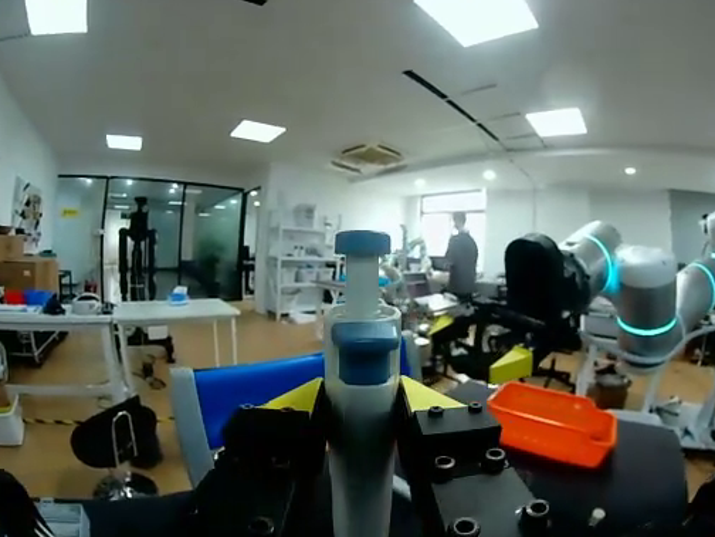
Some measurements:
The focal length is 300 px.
Operator: How far away does point [414, 164] sit from the point where this was shot? Use m.
Robot: 4.63 m
Operator: From the viewpoint of this shot, is point [521, 66] under 1.2 m away? True or false?
Robot: False
Operator: Quick one: depth of point [351, 206]? Use m.
Robot: 5.68 m
Operator: how far away is point [128, 330] from the camera in this shot
Use m.
Robot: 2.36 m
Operator: Which of point [248, 91] or point [200, 236] is the shorter distance from the camera?
Robot: Point [248, 91]
Operator: how far away is point [248, 91] from point [351, 206]
Use m.
Robot: 3.44 m
